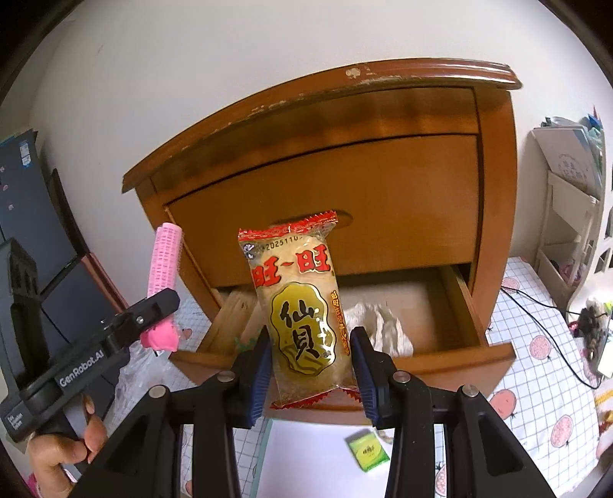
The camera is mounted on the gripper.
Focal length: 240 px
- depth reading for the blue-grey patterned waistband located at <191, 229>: blue-grey patterned waistband not found
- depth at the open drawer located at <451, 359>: 6.0 inches
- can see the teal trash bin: false
